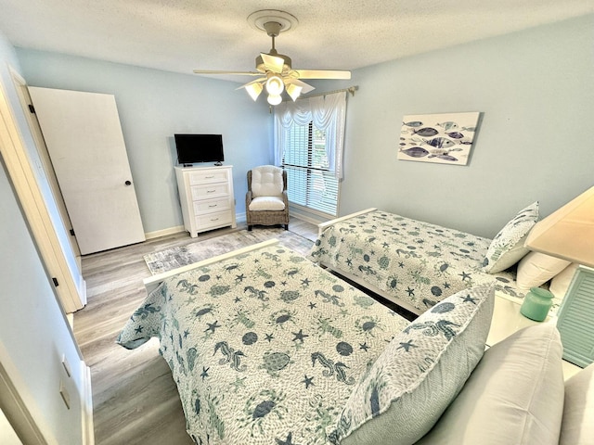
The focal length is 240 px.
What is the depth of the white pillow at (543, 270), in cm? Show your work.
Opposite edges: (518, 288), (558, 258)
Physical size ≈ 30.0 cm
Size in pixels = √((558 − 518)² + (288 − 258)²) = 50 px
Depth = focal length × physical size / size in pixels = 240 × 30.0 / 50 = 144.0 cm
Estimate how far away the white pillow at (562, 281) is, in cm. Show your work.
Opposite edges: (572, 263), (555, 298)
Physical size ≈ 21.7 cm
Size in pixels = √((572 − 555)² + (298 − 263)²) = 39 px
Depth = focal length × physical size / size in pixels = 240 × 21.7 / 39 = 133.5 cm
